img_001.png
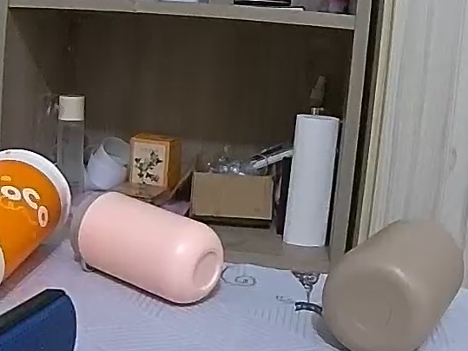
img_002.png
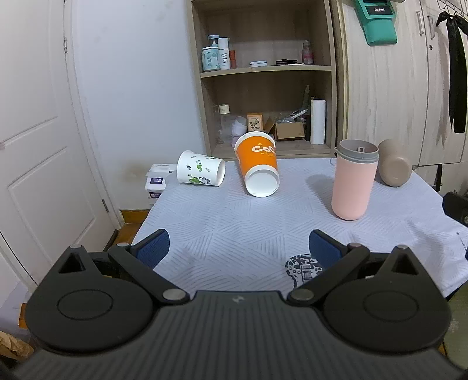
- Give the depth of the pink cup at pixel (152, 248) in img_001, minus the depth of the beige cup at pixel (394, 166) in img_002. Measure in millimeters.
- 104mm
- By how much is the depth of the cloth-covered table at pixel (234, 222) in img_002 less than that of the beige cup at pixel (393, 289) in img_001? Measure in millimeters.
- 50mm
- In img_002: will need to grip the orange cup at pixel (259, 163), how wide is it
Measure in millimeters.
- 68mm
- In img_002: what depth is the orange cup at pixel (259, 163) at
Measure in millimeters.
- 367mm
